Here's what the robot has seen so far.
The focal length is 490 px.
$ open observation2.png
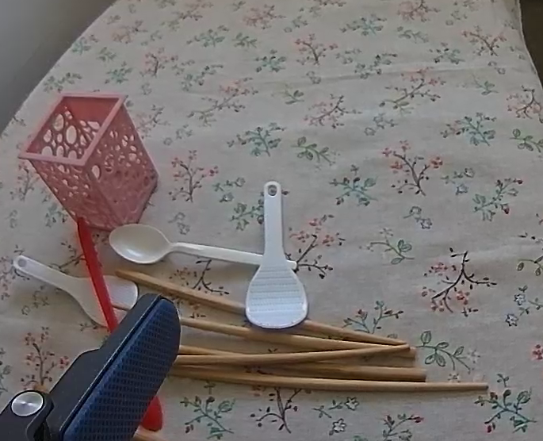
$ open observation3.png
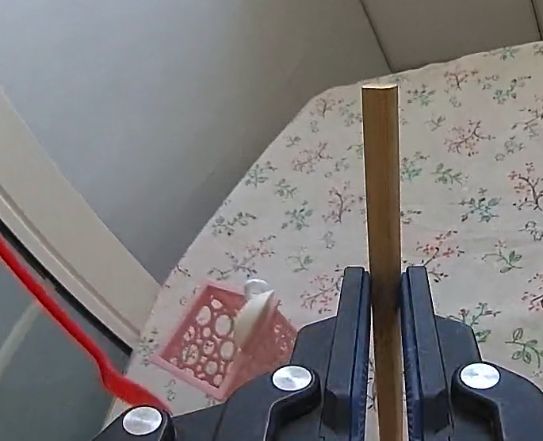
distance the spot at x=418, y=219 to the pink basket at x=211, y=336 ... 0.219 meters.
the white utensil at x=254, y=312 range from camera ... 0.279 meters.
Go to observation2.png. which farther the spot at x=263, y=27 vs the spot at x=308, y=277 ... The spot at x=263, y=27.
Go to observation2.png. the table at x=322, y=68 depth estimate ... 0.518 meters.
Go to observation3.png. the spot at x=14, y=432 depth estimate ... 0.403 meters.
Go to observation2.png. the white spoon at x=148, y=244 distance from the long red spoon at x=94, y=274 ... 0.055 meters.
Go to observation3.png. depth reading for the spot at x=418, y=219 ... 0.442 meters.
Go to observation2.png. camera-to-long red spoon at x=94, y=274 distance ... 0.386 meters.
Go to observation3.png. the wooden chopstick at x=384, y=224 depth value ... 0.107 meters.
